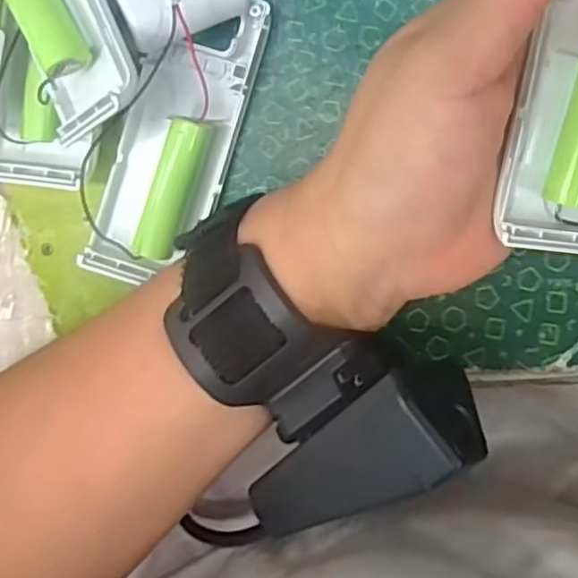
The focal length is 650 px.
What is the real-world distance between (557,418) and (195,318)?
6.99 inches

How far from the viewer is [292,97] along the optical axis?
22.6 cm

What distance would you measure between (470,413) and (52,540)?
0.406ft

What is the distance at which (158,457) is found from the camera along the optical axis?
209 millimetres

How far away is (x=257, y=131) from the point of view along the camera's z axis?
9.11 inches

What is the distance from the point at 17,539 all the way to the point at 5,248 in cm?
9.9

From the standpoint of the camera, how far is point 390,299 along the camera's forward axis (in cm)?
19.3

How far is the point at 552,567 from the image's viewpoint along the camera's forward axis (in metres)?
0.20

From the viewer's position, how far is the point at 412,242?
17.0 centimetres

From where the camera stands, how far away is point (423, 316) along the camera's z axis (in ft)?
0.77

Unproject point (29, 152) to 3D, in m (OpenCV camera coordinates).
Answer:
(-0.090, -0.051, 0.243)

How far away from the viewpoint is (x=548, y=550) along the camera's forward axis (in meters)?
0.21

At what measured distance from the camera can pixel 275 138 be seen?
0.750 ft

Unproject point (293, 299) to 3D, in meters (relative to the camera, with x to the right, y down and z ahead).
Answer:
(0.002, 0.001, 0.182)

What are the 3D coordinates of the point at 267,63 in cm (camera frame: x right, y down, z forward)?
(-0.8, -8.1, 22.4)

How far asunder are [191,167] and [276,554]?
0.443ft

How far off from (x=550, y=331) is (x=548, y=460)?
0.221ft
